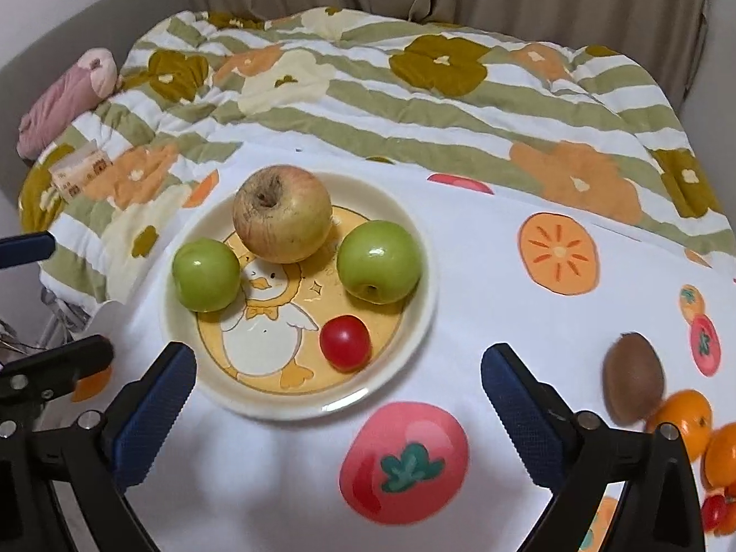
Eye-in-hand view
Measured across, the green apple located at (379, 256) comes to 2.1 inches.
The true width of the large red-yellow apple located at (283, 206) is 2.7 inches.
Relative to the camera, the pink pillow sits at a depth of 26.3 inches.
